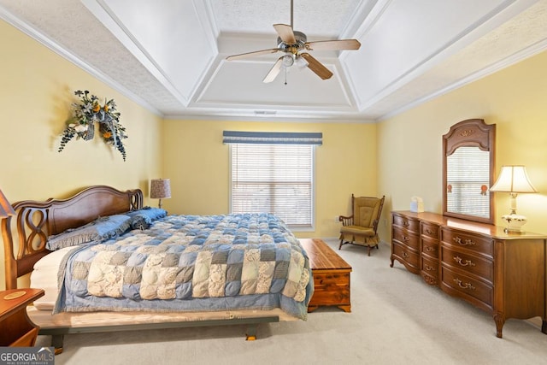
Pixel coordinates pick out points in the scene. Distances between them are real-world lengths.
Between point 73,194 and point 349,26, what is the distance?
3.82 m

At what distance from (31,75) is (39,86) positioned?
0.11 m

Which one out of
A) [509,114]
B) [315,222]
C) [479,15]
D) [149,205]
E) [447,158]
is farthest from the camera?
[315,222]

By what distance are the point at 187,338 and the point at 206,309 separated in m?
0.36

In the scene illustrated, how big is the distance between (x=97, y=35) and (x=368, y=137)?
16.2ft

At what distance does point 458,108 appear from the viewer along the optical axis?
3373mm

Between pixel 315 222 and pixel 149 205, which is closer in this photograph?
pixel 149 205

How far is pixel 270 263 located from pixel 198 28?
9.26 feet

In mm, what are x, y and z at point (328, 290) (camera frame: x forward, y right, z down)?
(2650, 569, 1112)

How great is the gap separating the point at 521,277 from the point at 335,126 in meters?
3.94

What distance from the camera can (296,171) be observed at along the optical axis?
5.54 m

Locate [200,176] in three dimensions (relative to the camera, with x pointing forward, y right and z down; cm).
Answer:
(528, -150, -12)

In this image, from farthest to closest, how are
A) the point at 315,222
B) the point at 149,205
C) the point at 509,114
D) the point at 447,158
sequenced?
the point at 315,222 → the point at 149,205 → the point at 447,158 → the point at 509,114

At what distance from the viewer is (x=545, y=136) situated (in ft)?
7.86

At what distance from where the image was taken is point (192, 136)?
524cm

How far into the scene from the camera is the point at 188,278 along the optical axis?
2100mm

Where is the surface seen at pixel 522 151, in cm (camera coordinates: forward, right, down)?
(259, 252, -31)

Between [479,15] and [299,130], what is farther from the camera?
[299,130]

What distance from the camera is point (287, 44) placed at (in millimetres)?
2279

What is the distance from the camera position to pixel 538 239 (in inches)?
89.4

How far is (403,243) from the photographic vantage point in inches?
144

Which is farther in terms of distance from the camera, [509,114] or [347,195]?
[347,195]

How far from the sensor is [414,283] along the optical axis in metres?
3.36
